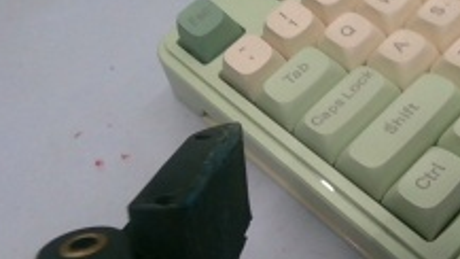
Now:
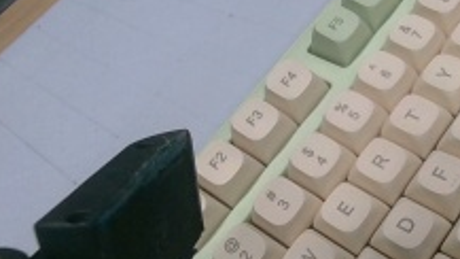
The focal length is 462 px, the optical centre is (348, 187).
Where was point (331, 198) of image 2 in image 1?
out of view
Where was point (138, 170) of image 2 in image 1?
on the gripper
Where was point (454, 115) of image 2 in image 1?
out of view
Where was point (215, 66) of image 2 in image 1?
out of view
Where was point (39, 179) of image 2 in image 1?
out of view
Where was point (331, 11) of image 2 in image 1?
out of view
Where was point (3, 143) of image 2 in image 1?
out of view
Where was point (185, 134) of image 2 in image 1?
on the gripper
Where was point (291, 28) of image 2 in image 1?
out of view
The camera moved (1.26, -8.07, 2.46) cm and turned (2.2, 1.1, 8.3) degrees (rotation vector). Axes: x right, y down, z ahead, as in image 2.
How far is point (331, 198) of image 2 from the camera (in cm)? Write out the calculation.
Match in image 1: out of view, so can't triangulate
Estimated depth ≈ 14.2 cm
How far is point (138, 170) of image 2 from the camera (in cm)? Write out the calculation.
Match in image 1: it moves with the camera, so can't triangulate
Estimated depth ≈ 8.3 cm
